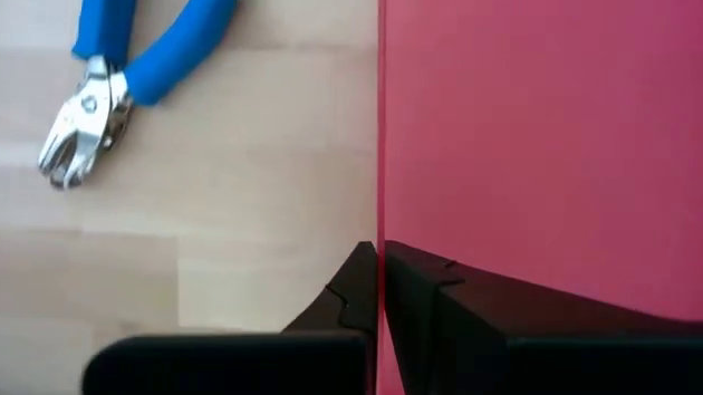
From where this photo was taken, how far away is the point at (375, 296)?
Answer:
About 71 mm from the camera.
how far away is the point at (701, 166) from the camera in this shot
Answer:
Looks like 160 mm.
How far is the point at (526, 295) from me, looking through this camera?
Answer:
Around 62 mm.
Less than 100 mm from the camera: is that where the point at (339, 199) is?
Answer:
nope
